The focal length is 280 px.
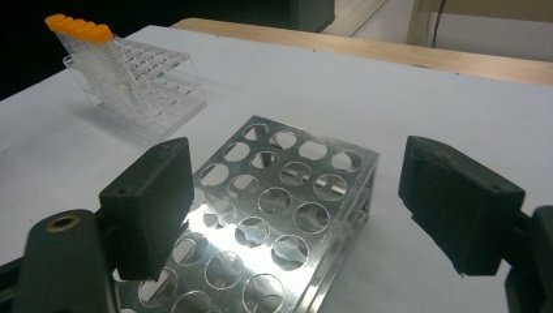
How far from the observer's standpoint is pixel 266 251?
14.6 cm

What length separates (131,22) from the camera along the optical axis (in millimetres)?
952

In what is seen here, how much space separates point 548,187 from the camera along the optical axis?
232 mm

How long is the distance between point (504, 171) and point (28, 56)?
99.0 cm

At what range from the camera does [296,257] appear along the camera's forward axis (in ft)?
0.467

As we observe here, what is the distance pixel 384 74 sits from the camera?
377 millimetres

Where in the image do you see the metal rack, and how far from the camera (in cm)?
[274,215], 16.0 cm

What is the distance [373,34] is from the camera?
2.047 meters

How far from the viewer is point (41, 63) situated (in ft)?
2.425

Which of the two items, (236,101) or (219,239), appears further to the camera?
(236,101)

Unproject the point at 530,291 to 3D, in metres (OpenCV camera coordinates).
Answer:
(0.057, 0.030, 0.063)

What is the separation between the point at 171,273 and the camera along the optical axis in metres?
0.146

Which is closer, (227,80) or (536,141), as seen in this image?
(536,141)

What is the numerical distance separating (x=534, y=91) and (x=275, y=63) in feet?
1.050

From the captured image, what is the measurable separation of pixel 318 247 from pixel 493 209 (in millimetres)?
89

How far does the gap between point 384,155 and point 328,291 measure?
0.144 meters

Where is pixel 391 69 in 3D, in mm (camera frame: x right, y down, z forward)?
(157, -117, 382)

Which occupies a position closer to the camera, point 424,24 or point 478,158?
point 478,158
